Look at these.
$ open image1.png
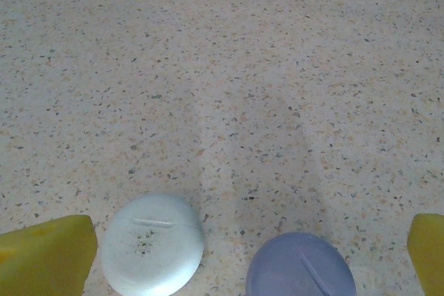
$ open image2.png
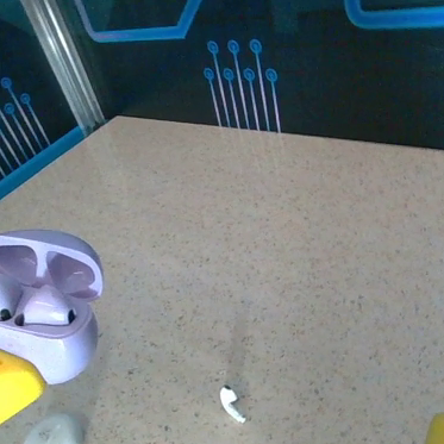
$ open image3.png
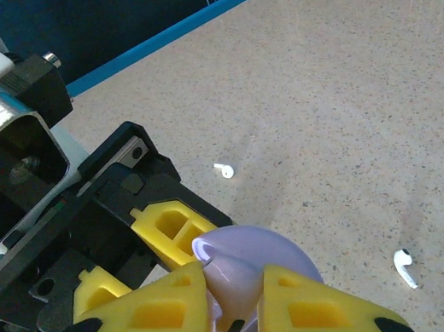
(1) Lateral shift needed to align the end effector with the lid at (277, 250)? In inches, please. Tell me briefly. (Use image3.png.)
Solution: About 0.5 in right.
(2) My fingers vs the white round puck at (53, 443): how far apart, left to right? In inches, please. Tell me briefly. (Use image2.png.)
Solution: My estimate is 4.6 in left.
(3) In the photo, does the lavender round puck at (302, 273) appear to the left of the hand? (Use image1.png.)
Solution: no
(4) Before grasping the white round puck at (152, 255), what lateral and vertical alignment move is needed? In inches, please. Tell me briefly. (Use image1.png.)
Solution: Translate 1.7 in left and 2.0 in down.
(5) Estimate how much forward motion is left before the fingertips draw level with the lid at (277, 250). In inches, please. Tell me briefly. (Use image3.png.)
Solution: Around 0.4 in forward.
